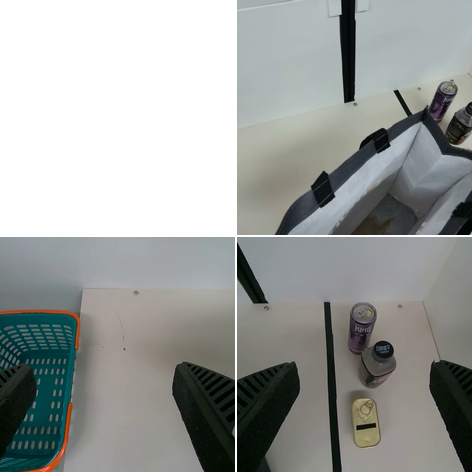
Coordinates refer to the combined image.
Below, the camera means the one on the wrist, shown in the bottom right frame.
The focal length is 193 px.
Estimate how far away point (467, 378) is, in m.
0.092
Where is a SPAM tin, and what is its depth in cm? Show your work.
Location: (366, 432)
Edge pixels: (362, 398), (368, 447)
Apparent span = √((368 − 362)² + (447 − 398)²) = 49 px
Real span ≈ 10.0 cm
Distance = focal length × real span / apparent span = 193 × 10.0 / 49 = 39.4 cm
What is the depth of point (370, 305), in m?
0.415
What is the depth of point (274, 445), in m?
0.404
